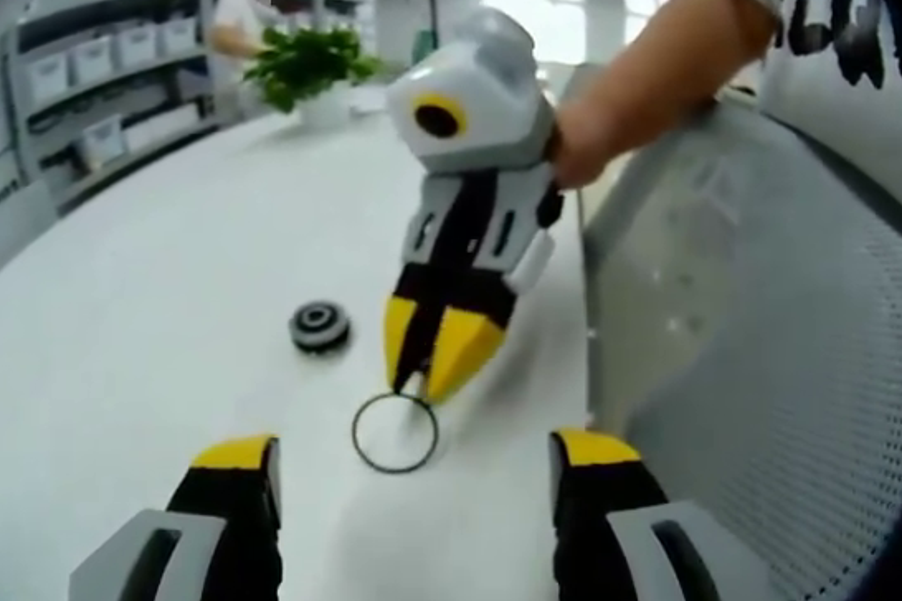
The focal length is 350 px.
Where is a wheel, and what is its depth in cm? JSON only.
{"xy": [319, 327], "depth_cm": 22.7}
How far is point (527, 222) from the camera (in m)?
0.158
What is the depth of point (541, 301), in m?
0.264
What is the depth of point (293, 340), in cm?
22.5
